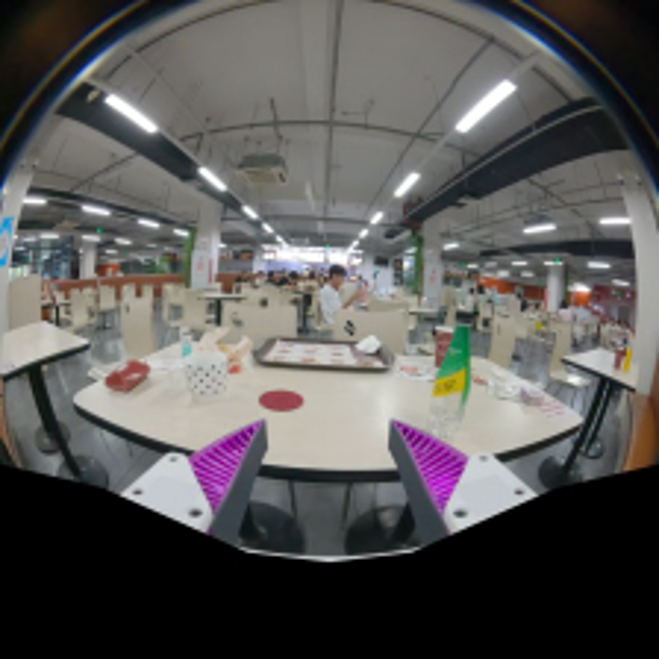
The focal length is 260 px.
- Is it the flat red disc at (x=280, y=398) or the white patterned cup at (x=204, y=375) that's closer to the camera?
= white patterned cup
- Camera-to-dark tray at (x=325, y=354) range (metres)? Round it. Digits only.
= 0.8
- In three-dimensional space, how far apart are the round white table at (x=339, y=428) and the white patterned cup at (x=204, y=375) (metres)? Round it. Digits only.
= 0.3
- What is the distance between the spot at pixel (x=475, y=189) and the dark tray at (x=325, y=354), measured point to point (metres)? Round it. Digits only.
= 4.5
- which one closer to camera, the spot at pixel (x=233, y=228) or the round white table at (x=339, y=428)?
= round white table at (x=339, y=428)
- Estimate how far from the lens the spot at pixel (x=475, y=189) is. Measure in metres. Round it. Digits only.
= 3.5
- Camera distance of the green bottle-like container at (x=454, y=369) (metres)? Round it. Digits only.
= 0.4
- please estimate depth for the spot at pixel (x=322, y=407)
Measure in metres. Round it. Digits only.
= 0.5
